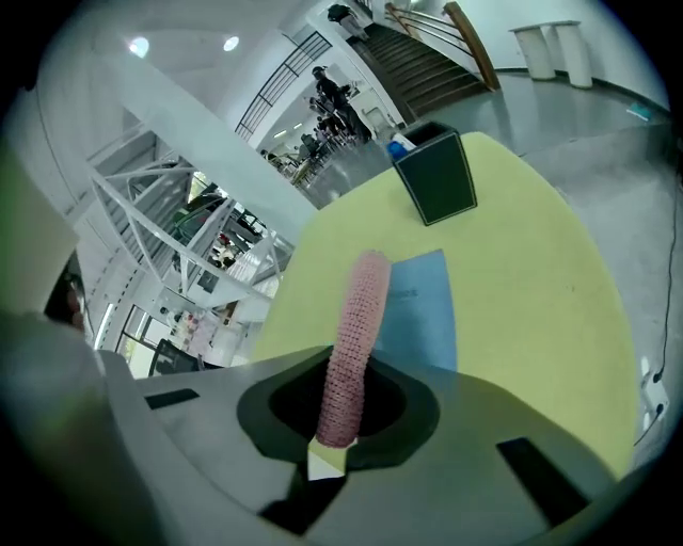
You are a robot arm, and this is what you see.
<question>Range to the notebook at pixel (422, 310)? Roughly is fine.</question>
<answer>The depth is 6 inches.</answer>
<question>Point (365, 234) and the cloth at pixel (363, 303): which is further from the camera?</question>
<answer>That would be point (365, 234).</answer>
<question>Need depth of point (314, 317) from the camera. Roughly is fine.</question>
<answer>11 inches or so.</answer>
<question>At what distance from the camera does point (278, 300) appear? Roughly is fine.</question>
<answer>Maybe 16 inches.</answer>
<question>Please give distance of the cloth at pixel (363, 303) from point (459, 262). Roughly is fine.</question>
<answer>My estimate is 6 inches.</answer>
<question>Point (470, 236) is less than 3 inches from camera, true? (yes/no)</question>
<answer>no</answer>
